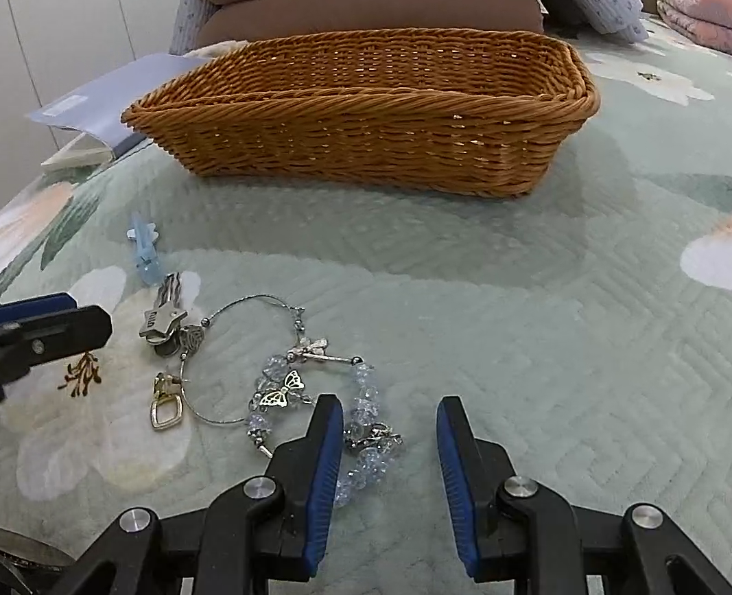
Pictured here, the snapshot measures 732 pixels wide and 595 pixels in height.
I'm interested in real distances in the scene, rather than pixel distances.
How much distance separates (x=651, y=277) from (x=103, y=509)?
0.791ft

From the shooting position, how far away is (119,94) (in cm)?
41.1

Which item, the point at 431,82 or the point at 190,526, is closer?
the point at 190,526

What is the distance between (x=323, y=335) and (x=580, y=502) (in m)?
0.11

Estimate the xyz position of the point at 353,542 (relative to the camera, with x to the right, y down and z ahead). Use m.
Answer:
(-0.004, 0.069, 0.104)

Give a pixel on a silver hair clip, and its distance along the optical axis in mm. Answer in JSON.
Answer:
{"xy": [163, 317], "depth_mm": 172}

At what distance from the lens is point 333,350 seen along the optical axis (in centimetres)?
15.5

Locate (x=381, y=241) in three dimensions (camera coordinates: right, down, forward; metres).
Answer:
(0.007, -0.026, 0.195)

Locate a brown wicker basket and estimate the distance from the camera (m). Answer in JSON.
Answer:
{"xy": [366, 119], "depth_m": 0.181}

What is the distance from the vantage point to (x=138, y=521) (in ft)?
0.21

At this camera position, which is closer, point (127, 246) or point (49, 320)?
point (49, 320)

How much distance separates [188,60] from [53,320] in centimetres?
52.7

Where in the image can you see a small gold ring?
[165,410]

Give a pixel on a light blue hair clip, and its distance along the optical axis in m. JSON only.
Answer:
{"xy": [143, 249], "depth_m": 0.218}

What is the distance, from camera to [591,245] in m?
0.18

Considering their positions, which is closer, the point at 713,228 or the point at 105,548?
the point at 105,548

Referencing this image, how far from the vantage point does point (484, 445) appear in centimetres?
9.4

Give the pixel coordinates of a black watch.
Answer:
(1, 570)

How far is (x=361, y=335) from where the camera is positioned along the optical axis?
0.519ft

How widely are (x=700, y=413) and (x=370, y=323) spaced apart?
0.13 meters

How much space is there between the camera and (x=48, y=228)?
27.8cm

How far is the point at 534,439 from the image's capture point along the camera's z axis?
11.8cm

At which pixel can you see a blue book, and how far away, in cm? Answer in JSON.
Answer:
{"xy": [110, 101], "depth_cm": 39.5}
